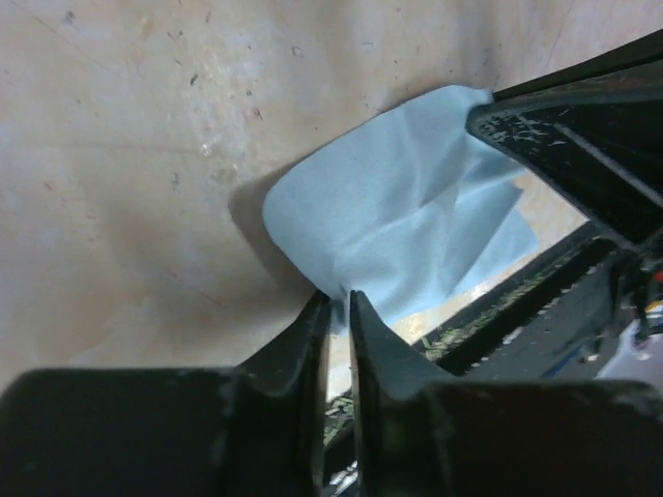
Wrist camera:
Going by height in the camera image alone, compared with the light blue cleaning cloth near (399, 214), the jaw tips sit lower.
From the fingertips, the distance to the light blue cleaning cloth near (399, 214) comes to 0.041 metres.
